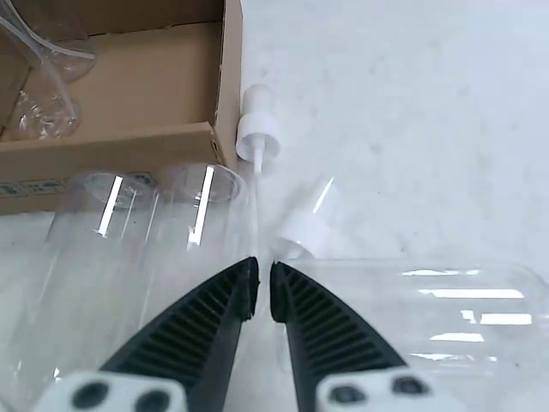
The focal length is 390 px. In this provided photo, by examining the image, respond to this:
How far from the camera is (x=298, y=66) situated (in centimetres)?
27.3

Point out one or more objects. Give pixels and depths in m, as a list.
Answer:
- capped bottle (412, 318): 0.175 m

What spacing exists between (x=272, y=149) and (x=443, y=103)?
0.380ft

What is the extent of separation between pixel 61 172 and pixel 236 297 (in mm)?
132

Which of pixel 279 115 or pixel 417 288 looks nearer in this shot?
pixel 417 288

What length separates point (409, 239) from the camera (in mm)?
200

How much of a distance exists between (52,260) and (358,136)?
0.19 meters

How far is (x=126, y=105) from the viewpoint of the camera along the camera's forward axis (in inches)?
10.78

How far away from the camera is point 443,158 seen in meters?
0.23

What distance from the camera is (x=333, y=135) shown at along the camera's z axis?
24.2cm

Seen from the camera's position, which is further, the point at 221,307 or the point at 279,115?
the point at 279,115

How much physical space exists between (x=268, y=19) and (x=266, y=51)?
36 mm

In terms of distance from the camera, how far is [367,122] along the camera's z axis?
245 millimetres

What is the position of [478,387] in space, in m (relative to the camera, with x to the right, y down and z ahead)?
(0.083, 0.076, 0.163)

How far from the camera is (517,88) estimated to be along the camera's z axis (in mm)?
245

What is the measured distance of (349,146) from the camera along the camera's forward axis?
9.33 inches

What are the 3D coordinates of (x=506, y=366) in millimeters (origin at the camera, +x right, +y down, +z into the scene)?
(96, 69, 166)

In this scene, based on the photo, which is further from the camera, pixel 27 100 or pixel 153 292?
pixel 27 100
